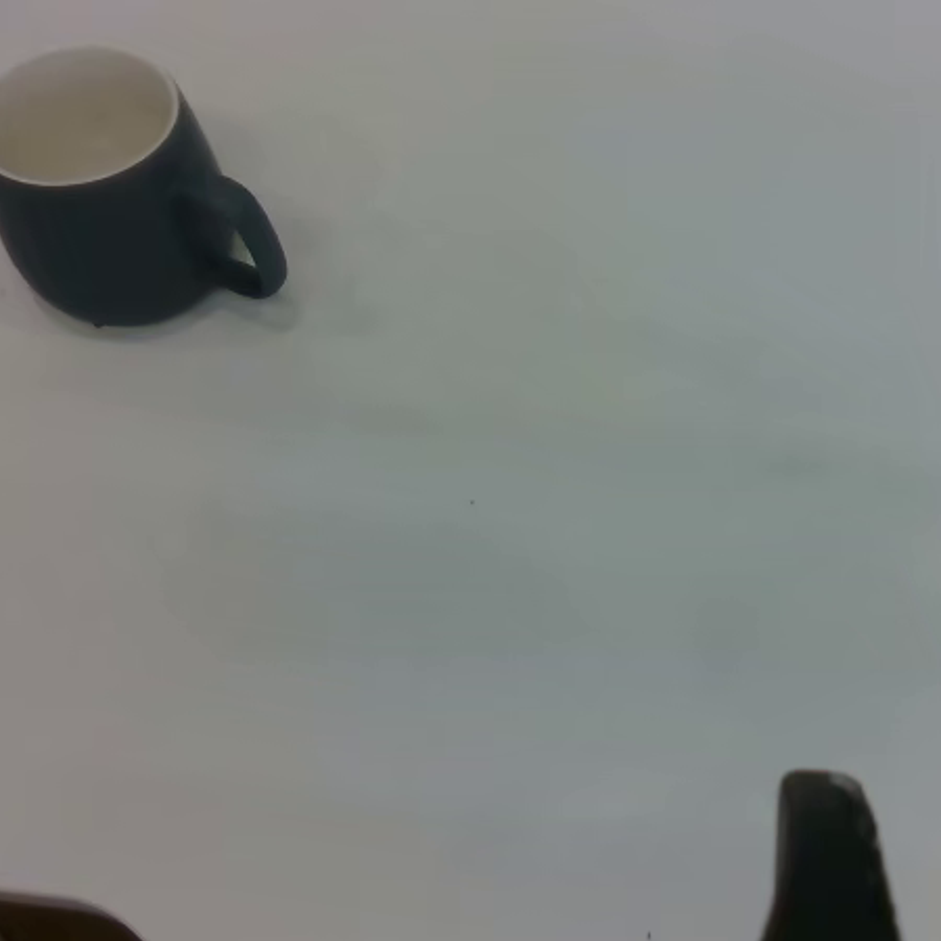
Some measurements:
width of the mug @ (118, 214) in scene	0.10 m
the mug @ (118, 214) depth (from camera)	0.50 m
